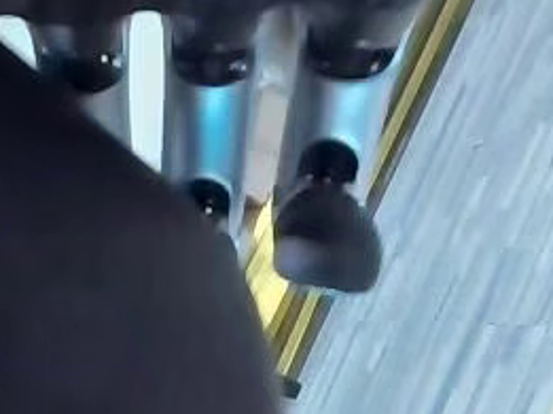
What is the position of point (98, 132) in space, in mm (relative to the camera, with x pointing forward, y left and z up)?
(76, 20, 9)

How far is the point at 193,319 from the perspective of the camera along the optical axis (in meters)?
0.074

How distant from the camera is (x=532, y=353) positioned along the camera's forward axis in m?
1.234

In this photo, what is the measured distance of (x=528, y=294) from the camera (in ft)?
4.319

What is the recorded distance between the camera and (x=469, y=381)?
51.81 inches

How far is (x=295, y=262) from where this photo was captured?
0.119 m

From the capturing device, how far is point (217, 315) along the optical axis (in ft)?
0.251

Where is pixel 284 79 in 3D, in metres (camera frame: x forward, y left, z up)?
(0.129, -0.001, 0.022)

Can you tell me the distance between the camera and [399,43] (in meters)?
0.118

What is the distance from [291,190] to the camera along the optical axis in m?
0.127

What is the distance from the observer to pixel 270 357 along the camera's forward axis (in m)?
0.083

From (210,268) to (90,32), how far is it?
4.0cm

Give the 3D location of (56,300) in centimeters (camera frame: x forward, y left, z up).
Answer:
(6.3, 2.1, -0.9)
